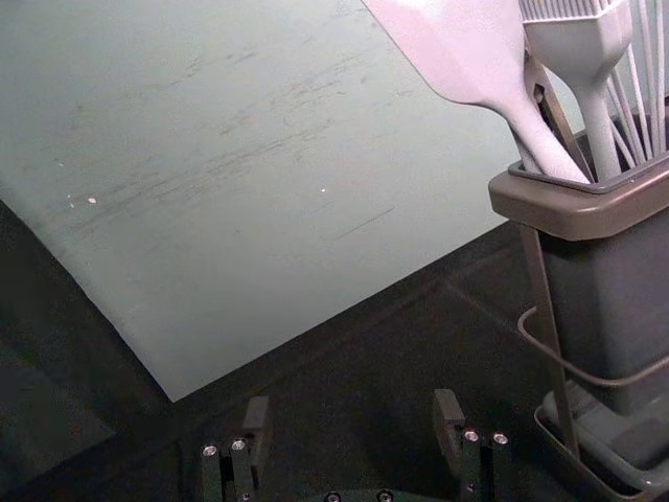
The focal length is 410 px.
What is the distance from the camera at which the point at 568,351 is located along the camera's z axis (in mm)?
194

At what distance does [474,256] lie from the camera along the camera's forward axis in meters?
0.434

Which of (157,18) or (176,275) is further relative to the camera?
(176,275)

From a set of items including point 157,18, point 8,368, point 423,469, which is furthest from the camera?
point 157,18

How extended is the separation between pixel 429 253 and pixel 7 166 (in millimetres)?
693

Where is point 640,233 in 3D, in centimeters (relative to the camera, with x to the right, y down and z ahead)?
(11.3, -0.4, 15.2)

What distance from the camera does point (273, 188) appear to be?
2.221 ft

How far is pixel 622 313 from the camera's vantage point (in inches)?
6.44

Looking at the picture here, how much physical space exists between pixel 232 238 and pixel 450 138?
1.411 feet

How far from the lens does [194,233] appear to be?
0.656m

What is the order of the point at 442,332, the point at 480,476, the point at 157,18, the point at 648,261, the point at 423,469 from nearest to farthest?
the point at 480,476 < the point at 648,261 < the point at 423,469 < the point at 442,332 < the point at 157,18

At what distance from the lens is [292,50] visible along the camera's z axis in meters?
0.626

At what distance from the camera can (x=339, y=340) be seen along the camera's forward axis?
1.302 feet

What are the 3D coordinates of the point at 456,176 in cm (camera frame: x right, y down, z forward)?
(22.9, -13.1, 78.5)

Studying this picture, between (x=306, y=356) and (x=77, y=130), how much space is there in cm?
45.5

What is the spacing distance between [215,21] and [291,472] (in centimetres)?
57.7

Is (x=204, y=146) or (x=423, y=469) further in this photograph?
(x=204, y=146)

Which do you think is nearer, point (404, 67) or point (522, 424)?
point (522, 424)

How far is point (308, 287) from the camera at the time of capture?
750 millimetres

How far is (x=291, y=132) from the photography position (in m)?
0.660

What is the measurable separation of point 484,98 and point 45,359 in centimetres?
63.6

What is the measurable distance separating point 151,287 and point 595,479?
24.47 inches

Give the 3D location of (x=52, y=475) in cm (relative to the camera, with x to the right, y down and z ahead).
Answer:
(-27.0, 21.9, 38.9)
